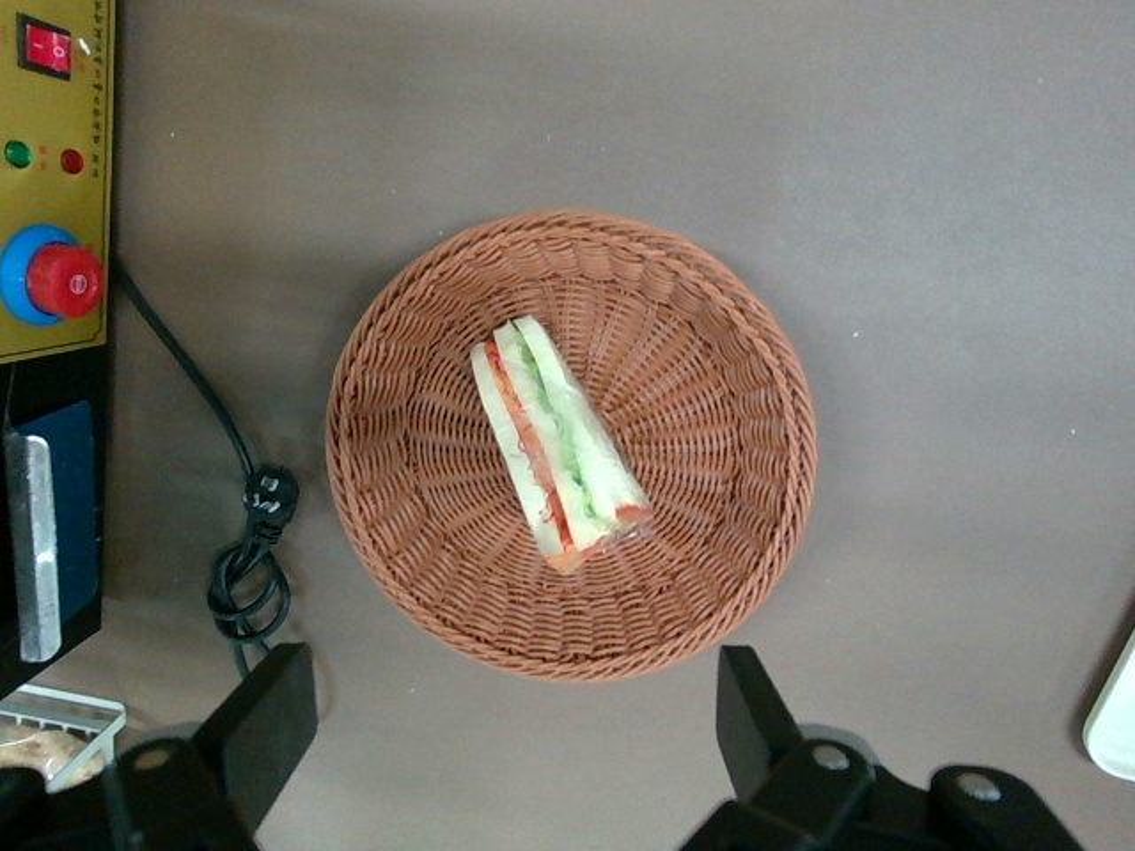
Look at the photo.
(1) If the basket located at (692, 373) rested centered on top of the sandwich, would it hide the sandwich from a camera looking straight down?
Solution: yes
(2) On a crowded shelf, which would be harder to squeeze into a gap, the sandwich or the basket located at (692, 373)?
Solution: the basket
